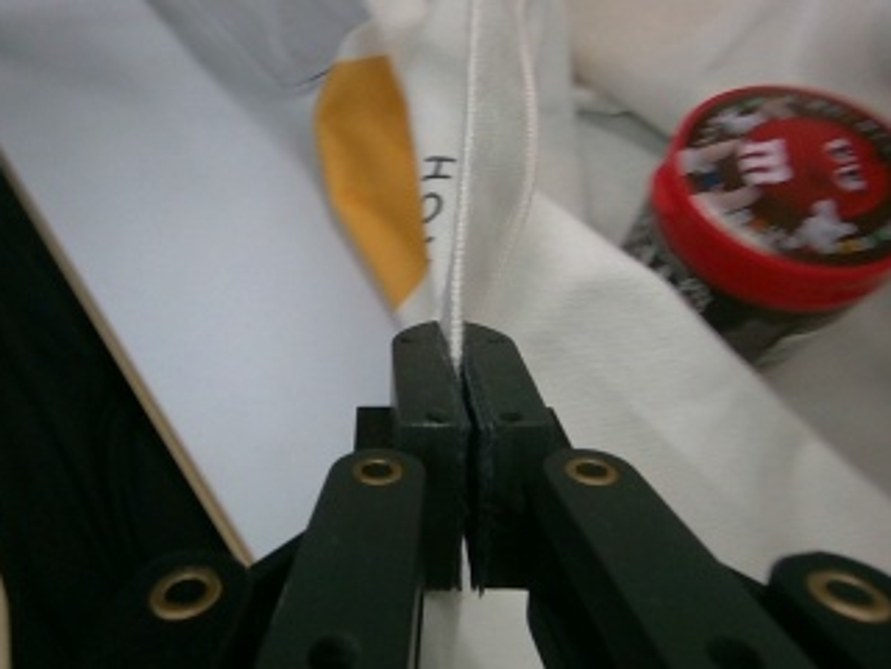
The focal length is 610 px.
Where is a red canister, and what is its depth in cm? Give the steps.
Position in the image: (792, 213)
Endpoints: (691, 304), (867, 114)
Size in the image = √((867 − 691)² + (304 − 114)²) = 259 px
True size ≈ 6.7 cm
Distance from the camera = focal length × true size / size in the image = 610 × 6.7 / 259 = 15.8 cm
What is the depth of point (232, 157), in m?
0.264
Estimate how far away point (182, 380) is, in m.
0.216
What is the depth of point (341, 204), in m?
0.235
